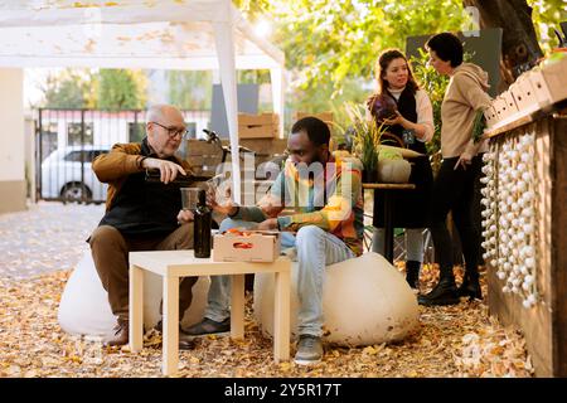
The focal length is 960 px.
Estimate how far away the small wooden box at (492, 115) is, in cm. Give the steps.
Opposite edges: (489, 105), (492, 125)
True size: about 11.8 cm
Size in the image = sqrt((492 - 489)^2 + (125 - 105)^2) = 20 px
Depth = focal length * true size / size in the image = 960 * 11.8 / 20 = 566.4 cm
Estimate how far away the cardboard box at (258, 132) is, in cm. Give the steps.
Opposite edges: (238, 131), (278, 131)
True size: about 38.5 cm
Size in the image = 278 - 238 = 40 px
Depth = focal length * true size / size in the image = 960 * 38.5 / 40 = 924.0 cm
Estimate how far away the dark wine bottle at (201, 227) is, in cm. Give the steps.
Opposite edges: (203, 189), (201, 258)
True size: about 34.0 cm
Size in the image = sqrt((203 - 201)^2 + (258 - 189)^2) = 69 px
Depth = focal length * true size / size in the image = 960 * 34.0 / 69 = 473.0 cm
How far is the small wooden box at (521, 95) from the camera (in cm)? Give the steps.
Opposite edges: (514, 83), (526, 108)
True size: about 11.7 cm
Size in the image = sqrt((526 - 514)^2 + (108 - 83)^2) = 28 px
Depth = focal length * true size / size in the image = 960 * 11.7 / 28 = 401.1 cm
